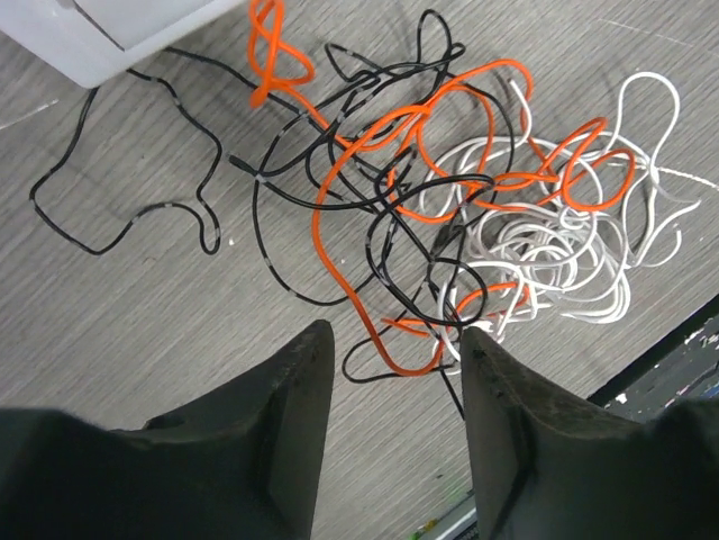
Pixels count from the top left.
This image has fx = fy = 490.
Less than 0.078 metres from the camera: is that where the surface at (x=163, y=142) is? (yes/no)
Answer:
No.
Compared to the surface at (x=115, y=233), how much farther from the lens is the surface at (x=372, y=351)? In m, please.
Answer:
~0.049 metres.
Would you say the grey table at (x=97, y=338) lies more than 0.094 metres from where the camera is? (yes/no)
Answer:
Yes.
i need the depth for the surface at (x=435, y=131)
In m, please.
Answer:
~0.191 metres.
